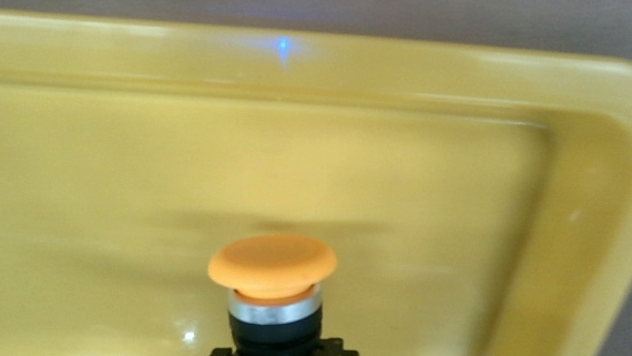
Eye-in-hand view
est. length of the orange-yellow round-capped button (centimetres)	3.9
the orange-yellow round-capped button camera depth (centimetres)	12.7
